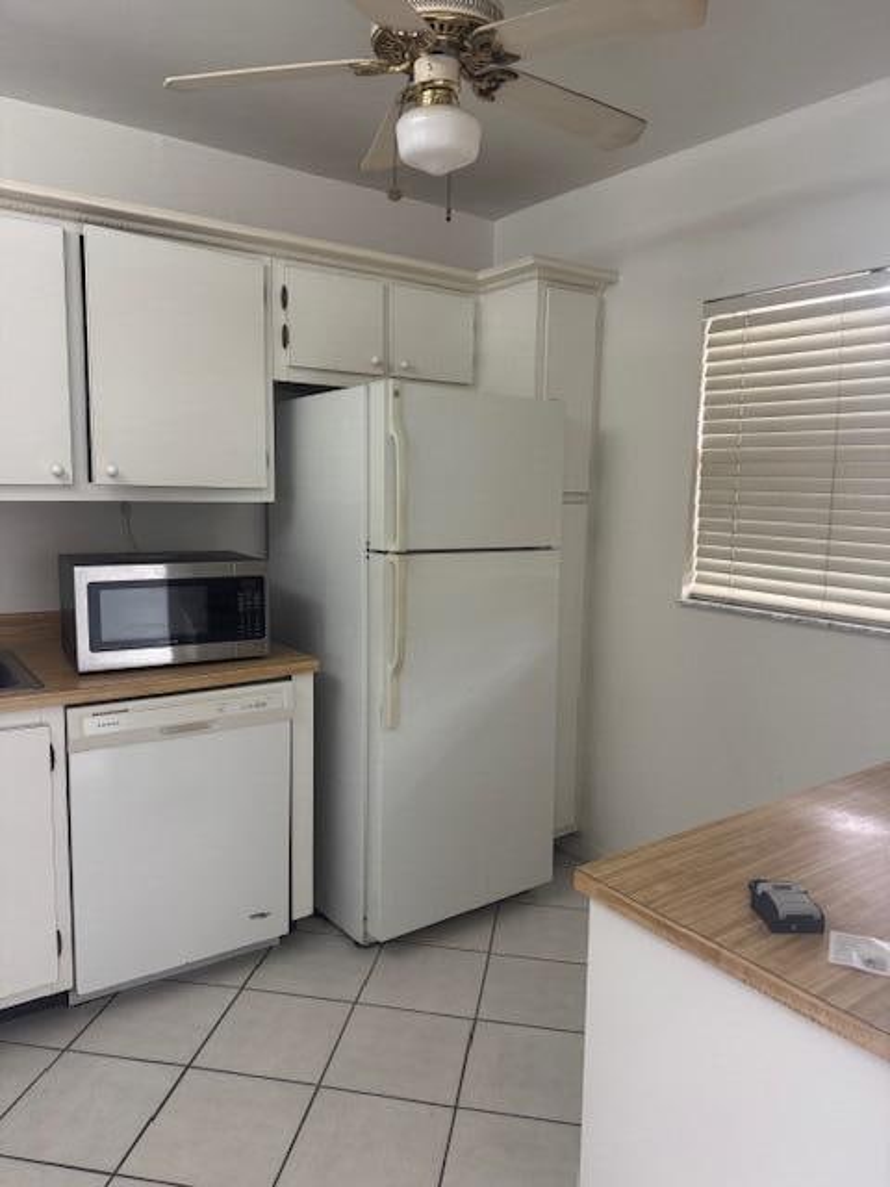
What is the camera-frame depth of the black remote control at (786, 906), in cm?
106.6
